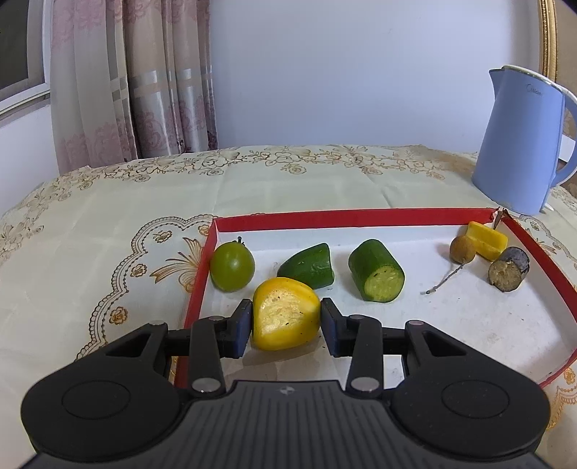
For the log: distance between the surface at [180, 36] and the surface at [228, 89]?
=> 14 inches
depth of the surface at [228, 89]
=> 41 inches
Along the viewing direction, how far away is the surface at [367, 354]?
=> 3 inches
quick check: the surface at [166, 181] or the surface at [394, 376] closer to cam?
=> the surface at [394, 376]
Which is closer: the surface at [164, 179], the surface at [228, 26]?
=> the surface at [164, 179]
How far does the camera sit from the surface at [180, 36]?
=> 27 inches
